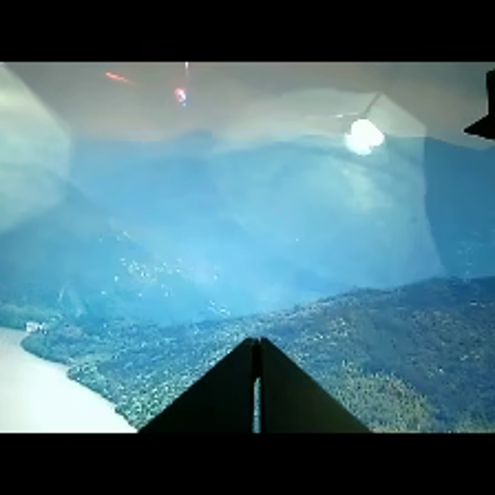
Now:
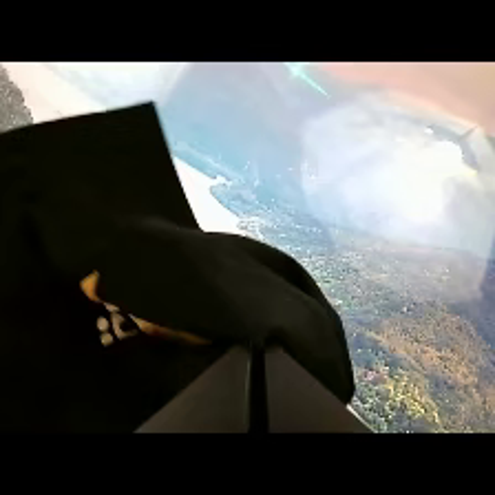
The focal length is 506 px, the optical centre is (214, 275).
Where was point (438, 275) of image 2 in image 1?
[335, 333]
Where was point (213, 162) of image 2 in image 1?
[17, 307]
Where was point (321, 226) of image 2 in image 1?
[174, 332]
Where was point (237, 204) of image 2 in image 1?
[61, 349]
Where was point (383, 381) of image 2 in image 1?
out of view
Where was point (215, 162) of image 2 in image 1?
[20, 306]
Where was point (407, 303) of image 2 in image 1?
hidden
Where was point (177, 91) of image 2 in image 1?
out of view
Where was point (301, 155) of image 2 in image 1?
[122, 255]
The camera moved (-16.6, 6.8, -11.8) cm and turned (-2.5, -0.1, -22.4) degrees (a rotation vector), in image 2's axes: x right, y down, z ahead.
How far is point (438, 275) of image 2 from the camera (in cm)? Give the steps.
In image 1: (335, 333)
Lens distortion: small
Without the rotation = (335, 333) rotated by (2.5, 0.1, 22.4) degrees = (308, 353)
Parallax in x = 308 - 438 = -130 px
Pixels from centre = 308 - 214 = 94 px
Depth = (focal length * move right - pixels from centre * move ahead) / parallax = (506 * (-16.6) - 94 * (-11.8)) / (-130) = (-8399.6 - (-1109.2)) / (-130) = -7290.4 / (-130) = 56.1 cm
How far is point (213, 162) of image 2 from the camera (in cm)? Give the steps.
In image 1: (17, 307)
Lens distortion: small
Without the rotation = (17, 307) rotated by (2.5, 0.1, 22.4) degrees = (25, 208)
Parallax in x = 25 - 213 = -188 px
Pixels from centre = 25 - 214 = -189 px
Depth = (focal length * move right - pixels from centre * move ahead) / parallax = (506 * (-16.6) - (-189) * (-11.8)) / (-188) = (-8399.6 - 2230.2) / (-188) = -10629.8 / (-188) = 56.5 cm
